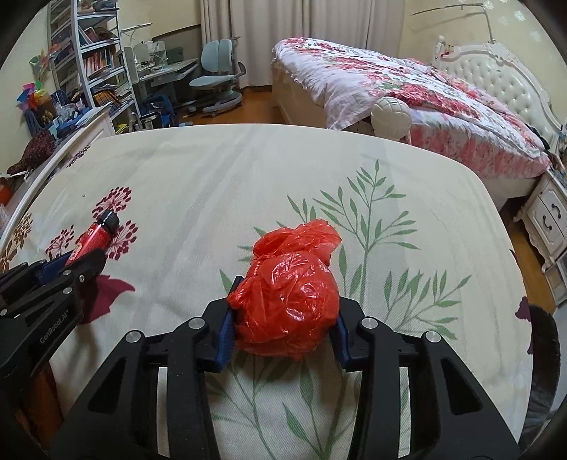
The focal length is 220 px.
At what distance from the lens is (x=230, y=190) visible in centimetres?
18.3

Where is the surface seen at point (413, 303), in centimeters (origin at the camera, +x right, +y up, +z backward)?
(8.2, -4.7, -11.6)

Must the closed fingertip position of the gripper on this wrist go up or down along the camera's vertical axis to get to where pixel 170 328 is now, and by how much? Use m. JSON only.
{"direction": "down", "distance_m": 0.023}

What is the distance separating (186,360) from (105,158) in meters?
0.359

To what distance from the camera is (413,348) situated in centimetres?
6.3

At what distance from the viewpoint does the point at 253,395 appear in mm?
86

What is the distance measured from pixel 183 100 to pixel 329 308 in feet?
9.158

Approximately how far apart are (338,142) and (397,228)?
132mm

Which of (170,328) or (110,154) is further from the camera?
(110,154)

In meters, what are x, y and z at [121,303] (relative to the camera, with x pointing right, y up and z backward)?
(-0.112, -0.052, -0.114)

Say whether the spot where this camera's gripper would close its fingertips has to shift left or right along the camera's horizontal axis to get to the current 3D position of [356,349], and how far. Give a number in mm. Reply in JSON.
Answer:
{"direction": "right", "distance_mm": 24}

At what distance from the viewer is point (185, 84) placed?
1940 mm

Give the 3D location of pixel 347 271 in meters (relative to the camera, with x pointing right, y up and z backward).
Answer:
(0.040, -0.027, -0.132)

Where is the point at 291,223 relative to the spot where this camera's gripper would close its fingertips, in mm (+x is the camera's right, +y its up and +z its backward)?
(4, 40, -28)

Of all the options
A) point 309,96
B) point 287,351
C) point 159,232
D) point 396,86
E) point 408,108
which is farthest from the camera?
point 309,96

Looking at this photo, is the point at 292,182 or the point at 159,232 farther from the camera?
the point at 292,182

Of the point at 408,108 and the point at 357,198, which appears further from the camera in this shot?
the point at 408,108

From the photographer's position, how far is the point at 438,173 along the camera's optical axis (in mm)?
207

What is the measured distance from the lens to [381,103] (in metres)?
0.368

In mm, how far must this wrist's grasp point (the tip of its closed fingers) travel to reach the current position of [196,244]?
70

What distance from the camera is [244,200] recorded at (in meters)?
0.174

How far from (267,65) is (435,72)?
183.9 cm

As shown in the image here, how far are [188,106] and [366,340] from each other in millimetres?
2536

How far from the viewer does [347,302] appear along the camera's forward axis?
0.090 meters

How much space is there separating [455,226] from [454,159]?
562mm

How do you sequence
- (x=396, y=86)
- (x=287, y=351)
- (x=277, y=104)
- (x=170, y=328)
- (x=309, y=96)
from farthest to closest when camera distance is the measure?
1. (x=277, y=104)
2. (x=309, y=96)
3. (x=396, y=86)
4. (x=170, y=328)
5. (x=287, y=351)

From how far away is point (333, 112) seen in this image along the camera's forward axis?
1.564 ft
